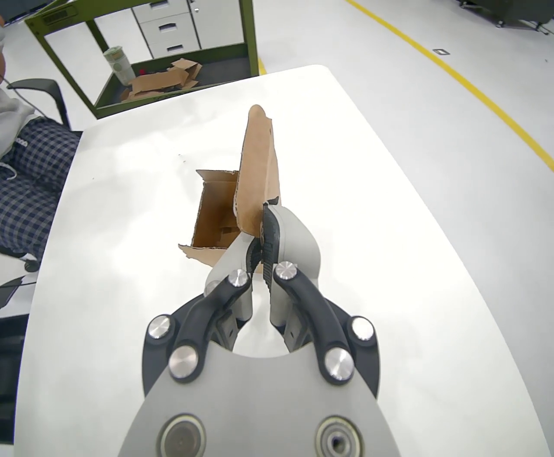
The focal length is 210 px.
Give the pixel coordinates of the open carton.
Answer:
(216, 212)

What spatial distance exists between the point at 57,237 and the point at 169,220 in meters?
0.209

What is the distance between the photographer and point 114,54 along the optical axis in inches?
29.64

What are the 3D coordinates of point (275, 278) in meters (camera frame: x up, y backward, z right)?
(-0.024, -0.085, 0.002)

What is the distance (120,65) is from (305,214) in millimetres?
1026

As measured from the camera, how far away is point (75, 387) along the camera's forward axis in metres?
0.223

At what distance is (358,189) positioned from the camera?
302 mm

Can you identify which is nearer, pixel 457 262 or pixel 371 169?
pixel 457 262

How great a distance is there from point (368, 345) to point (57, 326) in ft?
1.289

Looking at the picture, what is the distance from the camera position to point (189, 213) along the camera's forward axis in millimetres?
316

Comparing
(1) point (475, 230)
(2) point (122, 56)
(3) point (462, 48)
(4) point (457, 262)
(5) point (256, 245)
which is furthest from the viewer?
(3) point (462, 48)

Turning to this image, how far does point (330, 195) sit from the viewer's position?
0.303 metres

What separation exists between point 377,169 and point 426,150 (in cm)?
105.6

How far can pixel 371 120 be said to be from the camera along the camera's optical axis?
118.1 centimetres

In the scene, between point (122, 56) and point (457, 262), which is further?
point (122, 56)

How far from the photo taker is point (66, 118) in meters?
0.659

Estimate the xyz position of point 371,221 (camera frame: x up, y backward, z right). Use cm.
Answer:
(-0.3, -28.0, 14.1)

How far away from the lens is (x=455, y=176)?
3.226ft
